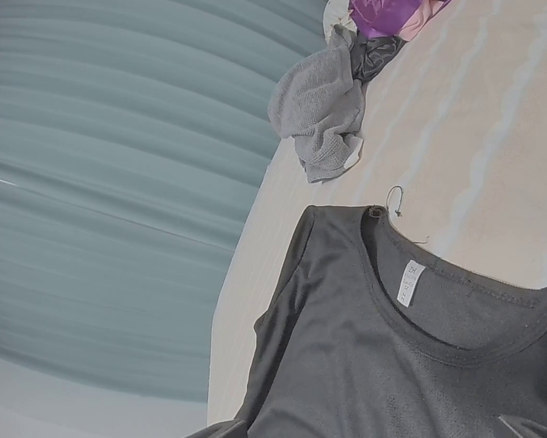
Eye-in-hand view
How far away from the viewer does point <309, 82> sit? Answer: Approx. 419 mm.
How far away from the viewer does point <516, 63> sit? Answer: Approx. 145 mm.
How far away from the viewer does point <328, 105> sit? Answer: Approx. 393 mm.
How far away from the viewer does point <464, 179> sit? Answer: Approx. 160 mm.
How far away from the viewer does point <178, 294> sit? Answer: Approx. 1878 mm.
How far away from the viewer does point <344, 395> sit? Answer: Approx. 188 mm.
